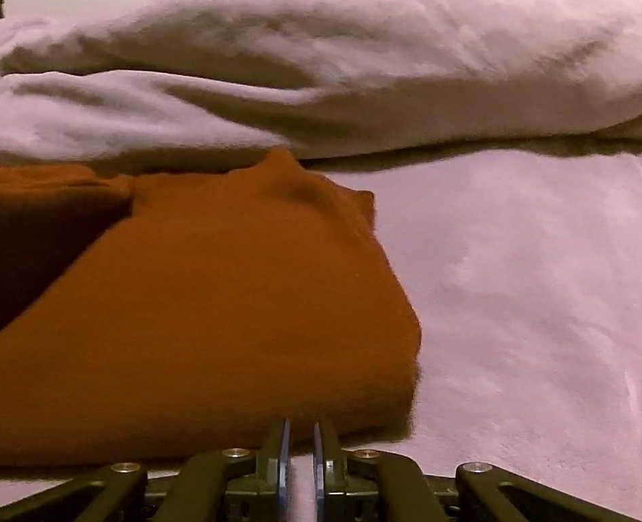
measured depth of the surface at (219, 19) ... 14.6 inches.
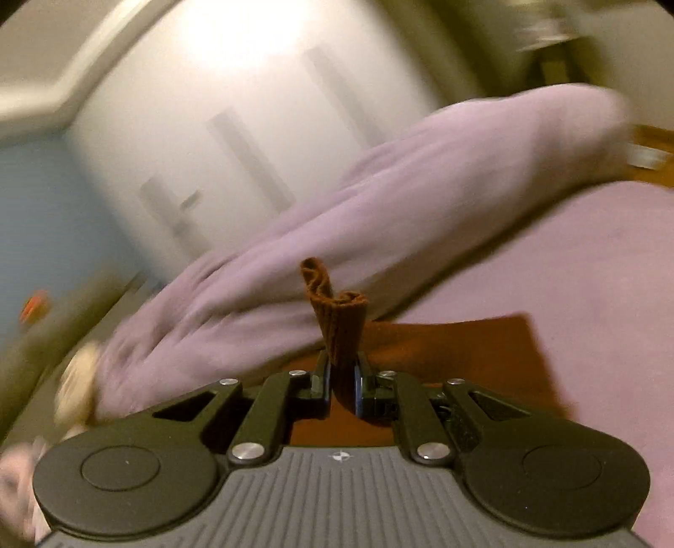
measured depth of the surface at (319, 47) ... 64.6 inches.
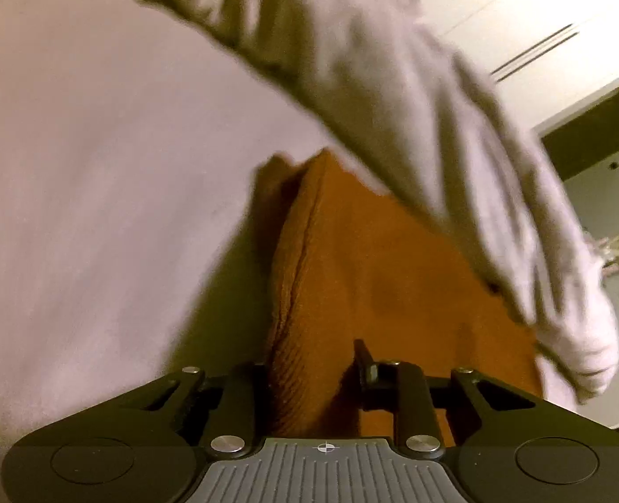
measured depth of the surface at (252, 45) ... 10.8 inches.
